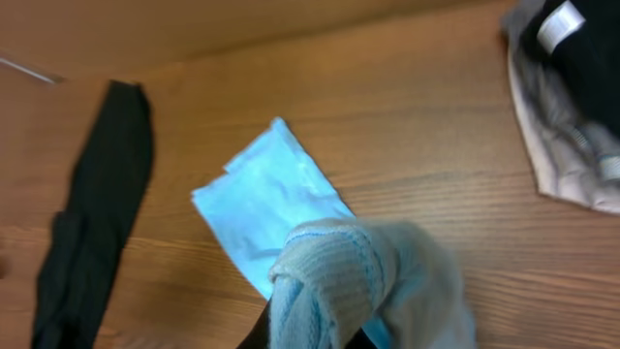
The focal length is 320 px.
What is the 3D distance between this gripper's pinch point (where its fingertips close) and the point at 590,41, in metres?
0.354

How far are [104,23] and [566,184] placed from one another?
0.763 meters

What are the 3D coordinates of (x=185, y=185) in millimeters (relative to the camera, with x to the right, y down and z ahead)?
(-223, 23, 576)

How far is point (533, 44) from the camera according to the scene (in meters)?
0.337

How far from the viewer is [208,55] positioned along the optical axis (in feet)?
2.087

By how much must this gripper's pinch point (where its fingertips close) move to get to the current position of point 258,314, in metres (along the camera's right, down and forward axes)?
(-0.073, 0.175, 0.371)

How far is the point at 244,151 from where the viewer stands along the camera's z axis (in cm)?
54.5

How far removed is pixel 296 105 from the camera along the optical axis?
531 mm

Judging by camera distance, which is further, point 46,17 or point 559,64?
point 46,17

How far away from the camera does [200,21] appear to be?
0.554 meters

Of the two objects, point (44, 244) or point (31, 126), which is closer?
point (44, 244)

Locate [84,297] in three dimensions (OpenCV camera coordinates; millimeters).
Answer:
(-418, 233, 584)

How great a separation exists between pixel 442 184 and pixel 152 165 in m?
0.527

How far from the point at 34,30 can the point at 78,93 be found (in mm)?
178

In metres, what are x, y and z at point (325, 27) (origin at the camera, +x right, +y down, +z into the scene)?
(0.031, -0.252, 0.544)

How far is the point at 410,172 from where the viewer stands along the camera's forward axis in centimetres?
43.6

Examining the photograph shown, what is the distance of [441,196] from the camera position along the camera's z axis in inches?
16.29

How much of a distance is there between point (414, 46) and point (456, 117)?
0.135 meters

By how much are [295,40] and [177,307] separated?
50.5cm

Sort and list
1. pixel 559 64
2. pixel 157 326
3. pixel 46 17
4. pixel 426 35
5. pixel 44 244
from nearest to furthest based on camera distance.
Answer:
1. pixel 559 64
2. pixel 426 35
3. pixel 157 326
4. pixel 46 17
5. pixel 44 244

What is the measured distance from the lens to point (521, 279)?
36.0 cm

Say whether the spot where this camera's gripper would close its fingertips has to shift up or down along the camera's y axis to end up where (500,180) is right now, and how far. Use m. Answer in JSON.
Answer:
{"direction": "up", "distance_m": 0.025}

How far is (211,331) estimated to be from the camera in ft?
1.596

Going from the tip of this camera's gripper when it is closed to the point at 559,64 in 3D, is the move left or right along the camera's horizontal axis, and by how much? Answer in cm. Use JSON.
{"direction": "right", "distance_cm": 25.2}

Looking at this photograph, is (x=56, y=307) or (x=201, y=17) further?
(x=56, y=307)

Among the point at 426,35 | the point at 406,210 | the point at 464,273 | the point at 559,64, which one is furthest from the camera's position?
the point at 426,35

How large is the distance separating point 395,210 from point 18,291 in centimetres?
80.9
